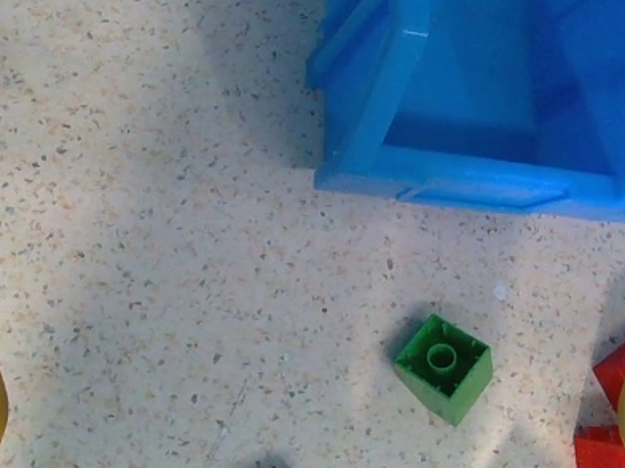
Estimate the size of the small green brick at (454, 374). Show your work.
Actual size ≈ 3.8 cm
Opposite edges: (409, 342), (480, 393)
Size in the image = √((480 - 409)² + (393 - 342)²) = 87 px
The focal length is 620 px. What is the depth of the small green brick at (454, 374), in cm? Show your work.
Distance = focal length × actual size / size in the image = 620 × 3.8 / 87 = 27.1 cm
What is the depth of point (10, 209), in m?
0.26
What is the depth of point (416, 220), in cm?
31.7
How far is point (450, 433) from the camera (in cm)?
29.2
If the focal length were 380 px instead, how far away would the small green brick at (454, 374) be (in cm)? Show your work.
Distance = focal length × actual size / size in the image = 380 × 3.8 / 87 = 16.6 cm
